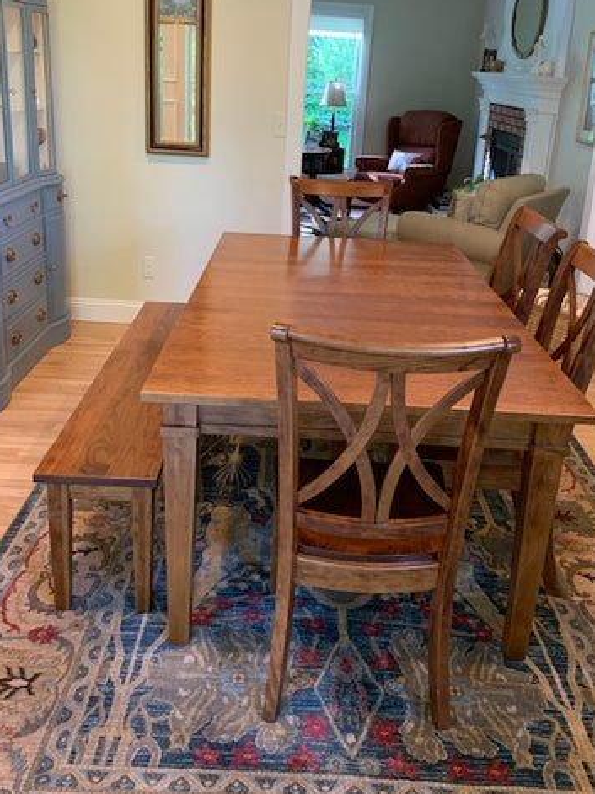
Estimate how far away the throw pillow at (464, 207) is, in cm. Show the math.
Opposite edges: (465, 190), (458, 219)
Real span ≈ 16.4 cm
Span in the image = sqrt((465 - 458)^2 + (219 - 190)^2) = 30 px
Focal length ≈ 750 px
Depth = focal length * real span / span in the image = 750 * 16.4 / 30 = 410.0 cm
